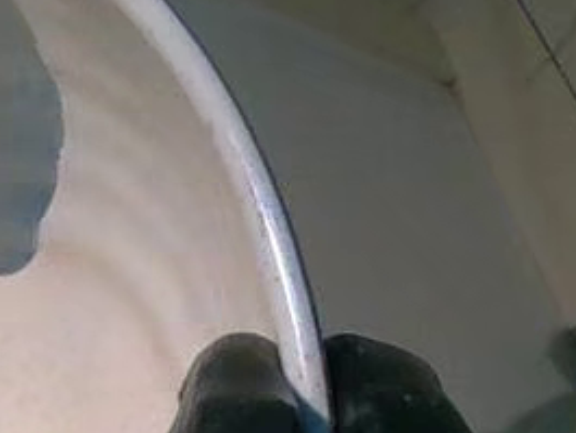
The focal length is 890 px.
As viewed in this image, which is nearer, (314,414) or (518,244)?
(314,414)

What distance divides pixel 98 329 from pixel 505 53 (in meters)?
0.963

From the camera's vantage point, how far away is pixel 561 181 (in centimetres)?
96.0

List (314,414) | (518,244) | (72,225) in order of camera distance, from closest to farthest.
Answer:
(314,414) < (72,225) < (518,244)

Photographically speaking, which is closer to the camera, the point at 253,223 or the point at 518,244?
the point at 253,223

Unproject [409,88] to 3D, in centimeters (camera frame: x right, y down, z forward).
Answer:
(13.3, -14.0, 100.4)

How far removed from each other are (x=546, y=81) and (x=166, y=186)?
3.056 ft

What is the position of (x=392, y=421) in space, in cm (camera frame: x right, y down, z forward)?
(0.9, 1.7, 7.3)

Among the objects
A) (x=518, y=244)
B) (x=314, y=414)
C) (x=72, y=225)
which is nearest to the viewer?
(x=314, y=414)

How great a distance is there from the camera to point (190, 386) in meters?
0.083

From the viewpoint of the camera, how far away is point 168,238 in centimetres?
12.4

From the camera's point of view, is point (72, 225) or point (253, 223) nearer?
point (253, 223)

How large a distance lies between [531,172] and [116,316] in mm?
901

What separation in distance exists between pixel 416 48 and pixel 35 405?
3.130ft

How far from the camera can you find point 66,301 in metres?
0.140

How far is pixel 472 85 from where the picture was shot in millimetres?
1061

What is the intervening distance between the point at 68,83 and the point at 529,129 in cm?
92.2

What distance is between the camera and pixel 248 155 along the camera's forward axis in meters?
0.087

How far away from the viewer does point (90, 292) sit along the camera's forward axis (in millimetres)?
137

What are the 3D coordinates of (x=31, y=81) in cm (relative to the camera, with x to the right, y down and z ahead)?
(-3.8, -2.0, 12.9)

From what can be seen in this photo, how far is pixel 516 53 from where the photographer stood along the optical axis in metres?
1.026

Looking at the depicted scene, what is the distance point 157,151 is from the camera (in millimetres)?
119
